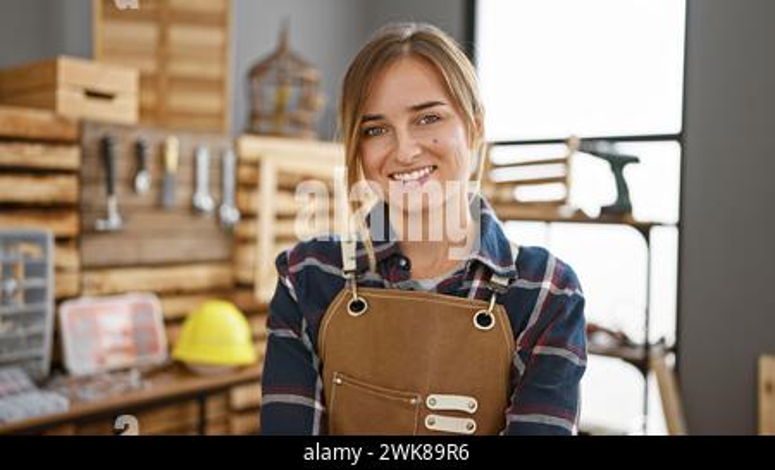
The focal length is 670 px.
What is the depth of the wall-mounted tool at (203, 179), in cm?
214.5
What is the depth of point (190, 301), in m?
2.123
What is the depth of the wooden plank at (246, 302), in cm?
228.3
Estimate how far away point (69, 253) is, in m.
1.829
